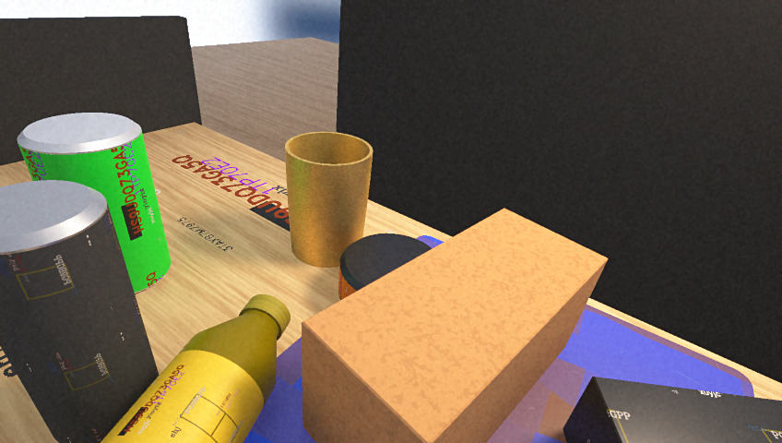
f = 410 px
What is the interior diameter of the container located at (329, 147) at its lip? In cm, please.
7
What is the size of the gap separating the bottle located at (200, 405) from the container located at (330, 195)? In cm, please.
9
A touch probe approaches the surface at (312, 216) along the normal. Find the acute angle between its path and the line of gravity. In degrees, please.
88
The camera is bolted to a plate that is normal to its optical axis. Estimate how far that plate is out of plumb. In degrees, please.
32
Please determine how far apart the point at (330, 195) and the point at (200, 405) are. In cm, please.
17
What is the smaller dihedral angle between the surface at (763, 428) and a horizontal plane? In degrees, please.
0
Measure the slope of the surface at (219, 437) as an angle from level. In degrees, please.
58
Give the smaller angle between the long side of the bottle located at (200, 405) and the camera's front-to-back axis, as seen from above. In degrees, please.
10
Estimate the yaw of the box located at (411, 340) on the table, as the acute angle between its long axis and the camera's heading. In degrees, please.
41
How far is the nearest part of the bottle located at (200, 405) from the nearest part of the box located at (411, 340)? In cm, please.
2
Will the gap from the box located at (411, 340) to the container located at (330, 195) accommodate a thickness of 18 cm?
No.
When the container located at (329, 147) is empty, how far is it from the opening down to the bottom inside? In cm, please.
10
